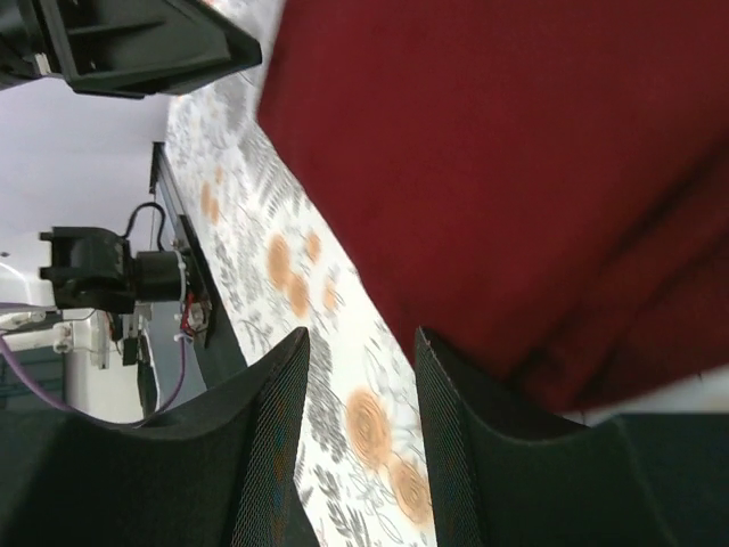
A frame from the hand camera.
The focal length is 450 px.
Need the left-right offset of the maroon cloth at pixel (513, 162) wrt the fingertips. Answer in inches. right by 1.9 inches
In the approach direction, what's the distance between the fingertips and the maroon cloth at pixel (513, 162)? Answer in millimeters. 39 millimeters
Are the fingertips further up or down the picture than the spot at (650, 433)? up
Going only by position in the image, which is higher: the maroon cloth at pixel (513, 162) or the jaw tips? the maroon cloth at pixel (513, 162)
